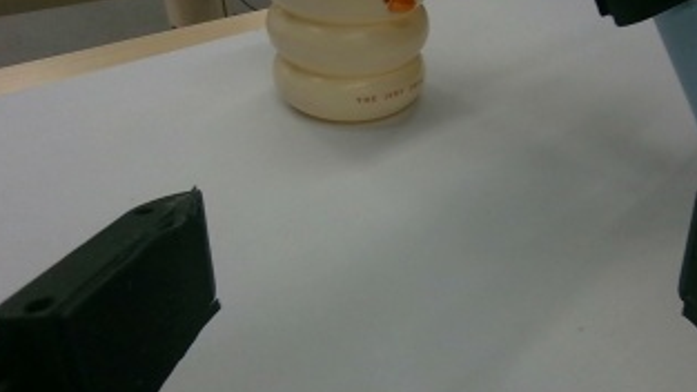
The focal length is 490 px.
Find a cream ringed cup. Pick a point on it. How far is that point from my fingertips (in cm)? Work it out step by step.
Where the fingertips would meet: pixel (448, 204), depth ≈ 11.4 cm
Cream ringed cup: pixel (346, 21), depth ≈ 27.1 cm
Forward = object depth - fingertip depth = 27.1 - 11.4 = 15.7 cm
Right of the fingertips ≈ -4.4 cm
Down from the fingertips ≈ -9.2 cm
Straight-line distance = sqrt(forward^2 + right^2 + down^2) = sqrt(15.7^2 + (-4.4)^2 + (-9.2)^2) = 18.7 cm
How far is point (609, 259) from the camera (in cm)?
23.8
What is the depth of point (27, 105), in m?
0.315
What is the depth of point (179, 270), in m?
0.075
